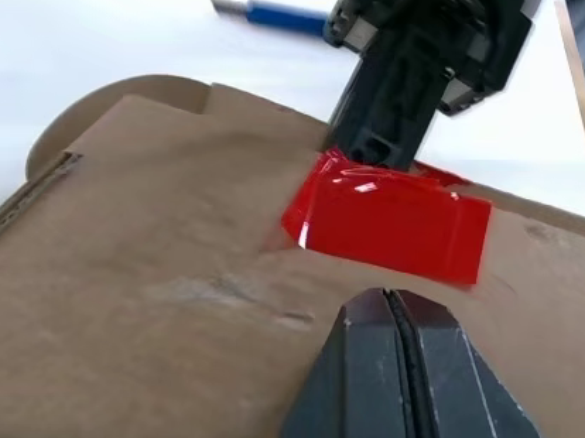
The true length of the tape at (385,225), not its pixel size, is 4.4 centimeters.
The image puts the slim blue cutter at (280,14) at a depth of 35.0 centimeters.
